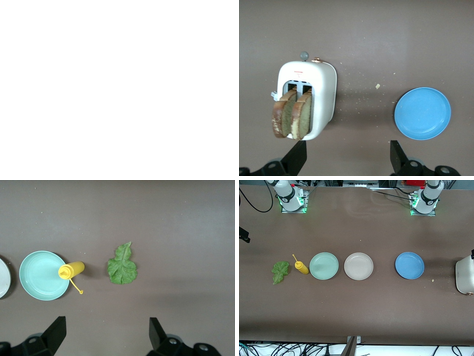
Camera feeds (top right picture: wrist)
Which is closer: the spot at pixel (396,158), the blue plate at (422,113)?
the spot at pixel (396,158)

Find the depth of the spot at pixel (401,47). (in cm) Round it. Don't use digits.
fifty centimetres

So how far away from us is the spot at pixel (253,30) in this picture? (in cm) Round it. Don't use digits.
fifty-one centimetres

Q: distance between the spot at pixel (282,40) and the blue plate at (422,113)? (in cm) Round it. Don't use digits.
fifty-eight centimetres

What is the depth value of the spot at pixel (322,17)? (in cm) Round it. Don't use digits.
forty-nine centimetres

